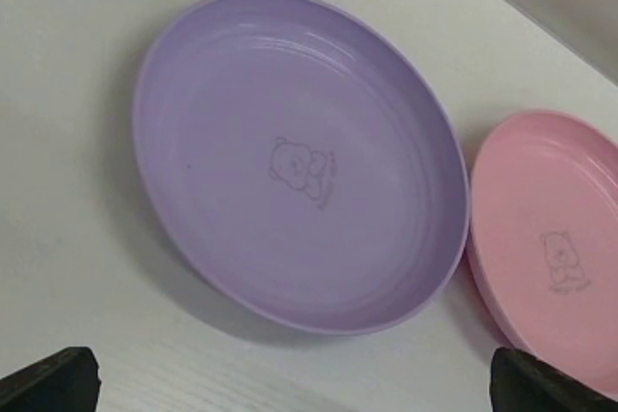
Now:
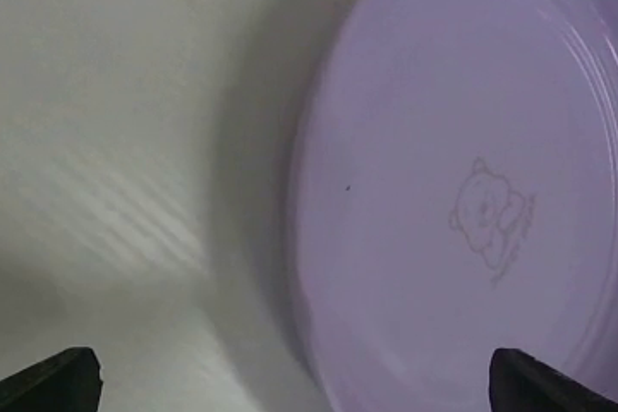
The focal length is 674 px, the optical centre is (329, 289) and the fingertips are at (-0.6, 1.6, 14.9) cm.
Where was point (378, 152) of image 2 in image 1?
[204, 144]
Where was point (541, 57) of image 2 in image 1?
[309, 76]
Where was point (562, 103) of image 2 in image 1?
[335, 98]
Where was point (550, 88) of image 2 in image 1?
[322, 91]
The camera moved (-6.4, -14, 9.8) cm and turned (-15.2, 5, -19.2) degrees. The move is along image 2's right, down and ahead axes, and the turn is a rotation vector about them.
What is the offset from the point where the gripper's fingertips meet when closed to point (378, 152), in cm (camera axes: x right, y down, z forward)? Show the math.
In image 1: (204, 144)
Lens distortion: small
Without the rotation = (204, 144) rotated by (15.2, -5, 19.2) degrees = (220, -111)
Parallax in y = -111 - 152 = -263 px
Pixels from centre = -111 - 289 = -400 px
Depth = (focal length · move down - pixels from centre · move ahead) / parallax = (674 · (-14) - (-400) · 9.8) / (-263) = (-9436 - (-3920)) / (-263) = -5516 / (-263) = 21.0 cm
Right of the camera = (x - centre x) · depth / focal length = (378 - 329) · 21.0 / 674 = 1.5 cm
Down from the camera = (y - centre y) · depth / focal length = (152 - 289) · 21.0 / 674 = -4.3 cm
Offset = (right, down, depth) - fingertips = (1.5, -4.3, 21.0) - (-0.6, 1.6, 14.9) = (2.1, -5.9, 6.1) cm
Would the fingertips close on that exact spot? no
